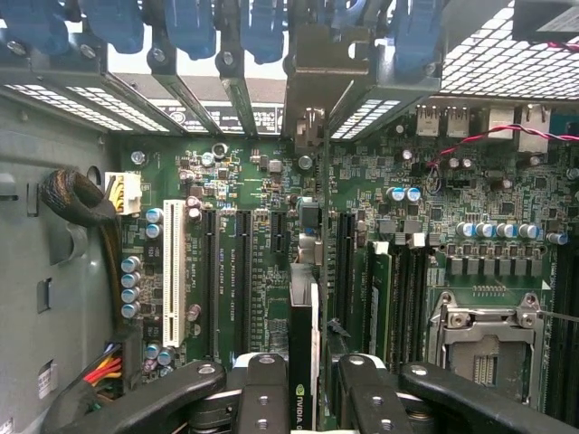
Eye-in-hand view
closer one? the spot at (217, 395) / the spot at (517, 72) the spot at (217, 395)
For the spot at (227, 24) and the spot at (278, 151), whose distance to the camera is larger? the spot at (278, 151)
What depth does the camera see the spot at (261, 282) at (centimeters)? about 22.1 cm
